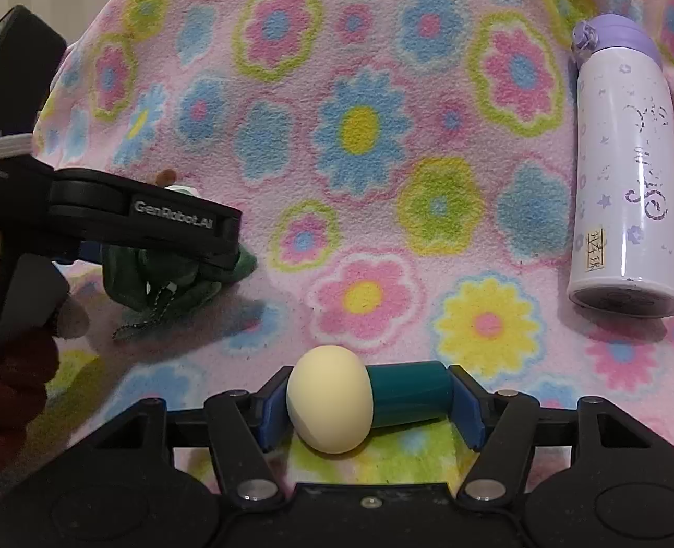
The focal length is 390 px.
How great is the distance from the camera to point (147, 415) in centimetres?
8.0

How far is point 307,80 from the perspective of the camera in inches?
8.95

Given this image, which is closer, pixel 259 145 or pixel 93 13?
pixel 259 145

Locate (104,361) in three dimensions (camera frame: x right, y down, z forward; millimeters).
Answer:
(-125, 45, 177)

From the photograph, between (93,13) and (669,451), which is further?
(93,13)

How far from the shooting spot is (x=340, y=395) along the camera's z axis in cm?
10.8

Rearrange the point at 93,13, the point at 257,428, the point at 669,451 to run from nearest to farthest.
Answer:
the point at 669,451 < the point at 257,428 < the point at 93,13

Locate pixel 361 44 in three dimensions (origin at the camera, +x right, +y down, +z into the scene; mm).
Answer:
(12, -141, 210)

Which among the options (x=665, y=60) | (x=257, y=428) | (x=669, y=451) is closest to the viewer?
(x=669, y=451)

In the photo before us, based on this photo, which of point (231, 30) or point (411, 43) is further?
point (231, 30)

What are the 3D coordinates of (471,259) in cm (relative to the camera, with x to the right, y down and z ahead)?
(7.4, -0.8, 20.6)

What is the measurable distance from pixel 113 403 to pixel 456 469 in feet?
0.497

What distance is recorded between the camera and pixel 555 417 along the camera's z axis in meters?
0.080

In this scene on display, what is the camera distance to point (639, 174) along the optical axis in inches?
5.39

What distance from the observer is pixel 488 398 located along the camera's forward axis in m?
0.095

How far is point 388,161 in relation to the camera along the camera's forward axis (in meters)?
0.219

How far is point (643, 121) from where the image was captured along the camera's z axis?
141mm

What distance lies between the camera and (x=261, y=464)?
0.210 ft

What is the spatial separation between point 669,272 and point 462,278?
0.355 ft

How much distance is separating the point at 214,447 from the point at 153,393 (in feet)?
0.359

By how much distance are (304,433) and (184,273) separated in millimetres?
110

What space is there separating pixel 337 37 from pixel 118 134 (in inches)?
8.07

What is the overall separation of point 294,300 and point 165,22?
10.14 inches
